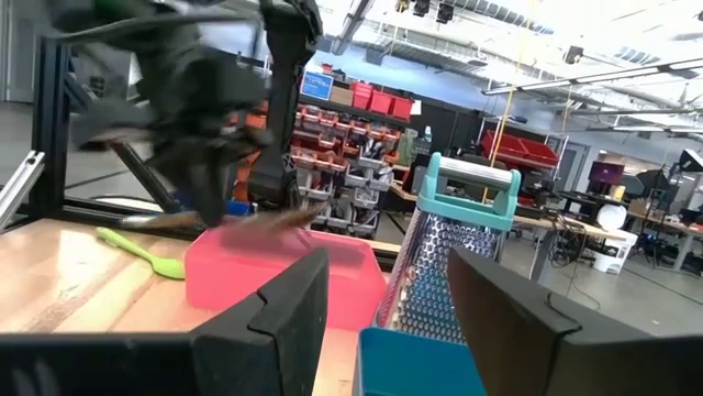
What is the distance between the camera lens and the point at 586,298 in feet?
10.582

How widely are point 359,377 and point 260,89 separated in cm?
26.8

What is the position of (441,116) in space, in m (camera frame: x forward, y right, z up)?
(4.330, 1.070, 1.013)

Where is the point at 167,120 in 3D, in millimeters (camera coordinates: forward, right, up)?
(296, -156, 66)

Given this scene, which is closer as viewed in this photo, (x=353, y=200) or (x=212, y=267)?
(x=212, y=267)

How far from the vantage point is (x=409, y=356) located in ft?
1.147

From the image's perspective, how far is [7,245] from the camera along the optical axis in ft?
1.552

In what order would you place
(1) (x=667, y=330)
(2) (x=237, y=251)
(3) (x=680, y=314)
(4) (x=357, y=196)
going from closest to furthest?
(2) (x=237, y=251) → (4) (x=357, y=196) → (1) (x=667, y=330) → (3) (x=680, y=314)

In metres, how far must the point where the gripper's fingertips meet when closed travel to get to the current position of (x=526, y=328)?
0.049

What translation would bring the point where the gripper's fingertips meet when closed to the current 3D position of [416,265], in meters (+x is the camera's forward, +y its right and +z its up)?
(0.328, 0.068, -0.063)

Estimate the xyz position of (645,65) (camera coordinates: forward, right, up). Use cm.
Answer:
(392.3, 325.9, 149.0)

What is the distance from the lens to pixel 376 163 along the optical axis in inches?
87.51

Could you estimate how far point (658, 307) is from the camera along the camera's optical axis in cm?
347.0

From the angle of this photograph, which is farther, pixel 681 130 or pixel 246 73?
pixel 681 130

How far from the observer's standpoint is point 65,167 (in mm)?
591

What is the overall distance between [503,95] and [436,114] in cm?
110.0

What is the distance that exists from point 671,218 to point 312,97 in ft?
16.802

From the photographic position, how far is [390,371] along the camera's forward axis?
35.0 cm

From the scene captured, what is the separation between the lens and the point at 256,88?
32.9 centimetres

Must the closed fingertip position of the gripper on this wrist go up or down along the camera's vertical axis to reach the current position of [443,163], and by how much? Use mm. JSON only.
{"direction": "up", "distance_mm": 62}

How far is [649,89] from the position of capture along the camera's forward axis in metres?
4.452

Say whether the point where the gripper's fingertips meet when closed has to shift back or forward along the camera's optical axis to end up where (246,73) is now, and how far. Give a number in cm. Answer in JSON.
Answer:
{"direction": "forward", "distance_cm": 21.0}

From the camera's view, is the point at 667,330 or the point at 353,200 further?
the point at 667,330

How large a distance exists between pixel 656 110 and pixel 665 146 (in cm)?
50.5

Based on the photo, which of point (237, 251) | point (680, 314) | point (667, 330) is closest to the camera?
point (237, 251)

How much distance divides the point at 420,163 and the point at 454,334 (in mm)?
1877

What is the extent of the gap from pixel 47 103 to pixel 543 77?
512.9 centimetres
